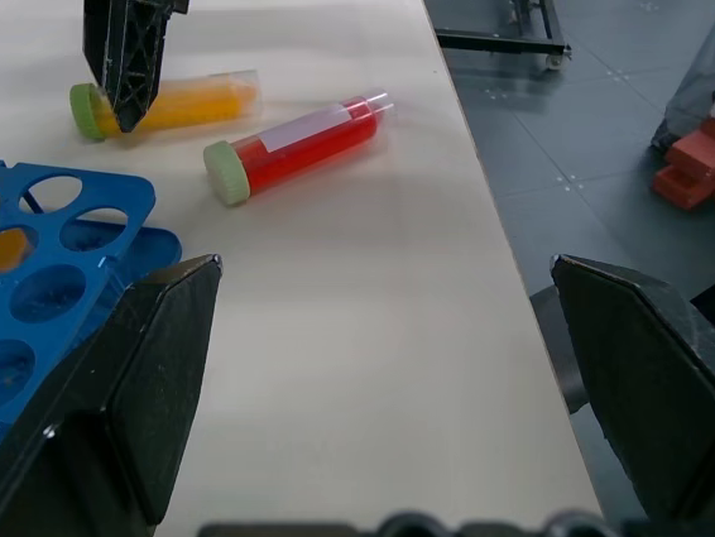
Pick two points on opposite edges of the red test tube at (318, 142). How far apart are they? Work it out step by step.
True size ≈ 10.6 cm
Endpoints: (212, 178), (380, 122)
Size in the image = √((380 − 212)² + (178 − 122)²) = 177 px
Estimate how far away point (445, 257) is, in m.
0.25
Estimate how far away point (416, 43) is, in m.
0.40
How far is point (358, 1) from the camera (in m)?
0.46
